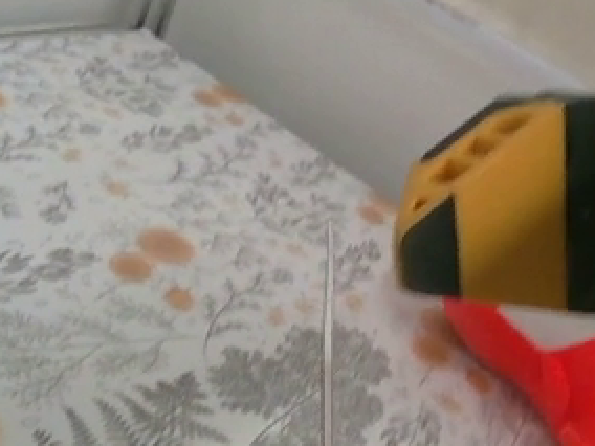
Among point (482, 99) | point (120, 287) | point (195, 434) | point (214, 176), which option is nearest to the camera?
point (195, 434)

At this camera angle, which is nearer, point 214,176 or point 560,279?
point 560,279

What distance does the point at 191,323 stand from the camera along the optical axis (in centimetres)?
51.6

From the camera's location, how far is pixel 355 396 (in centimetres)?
51.9

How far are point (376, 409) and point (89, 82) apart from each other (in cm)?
39.5

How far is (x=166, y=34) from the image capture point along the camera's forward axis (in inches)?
36.88

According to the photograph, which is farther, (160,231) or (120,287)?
(160,231)

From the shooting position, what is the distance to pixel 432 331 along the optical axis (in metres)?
0.615

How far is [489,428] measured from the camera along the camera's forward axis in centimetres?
54.5

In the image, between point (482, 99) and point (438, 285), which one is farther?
point (482, 99)

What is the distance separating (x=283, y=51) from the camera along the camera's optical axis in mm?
902

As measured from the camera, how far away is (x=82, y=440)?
41.1 cm

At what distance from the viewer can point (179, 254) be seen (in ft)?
1.873

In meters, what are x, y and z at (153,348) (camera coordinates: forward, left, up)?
(0.485, 0.084, -0.074)

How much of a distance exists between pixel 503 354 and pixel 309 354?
13.8 cm

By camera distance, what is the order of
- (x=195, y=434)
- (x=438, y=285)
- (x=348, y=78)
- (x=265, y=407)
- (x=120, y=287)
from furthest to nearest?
1. (x=348, y=78)
2. (x=120, y=287)
3. (x=265, y=407)
4. (x=195, y=434)
5. (x=438, y=285)

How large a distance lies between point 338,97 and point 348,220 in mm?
219

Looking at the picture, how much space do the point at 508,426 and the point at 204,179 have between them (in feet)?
0.989

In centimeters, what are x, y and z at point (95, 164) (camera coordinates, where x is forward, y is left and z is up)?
(62.5, 15.2, 4.4)

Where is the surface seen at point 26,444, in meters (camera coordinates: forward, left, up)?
(0.395, 0.131, -0.107)

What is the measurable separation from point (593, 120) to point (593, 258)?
1.52 inches

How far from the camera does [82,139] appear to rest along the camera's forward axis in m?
0.647

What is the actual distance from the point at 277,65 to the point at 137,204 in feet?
1.177
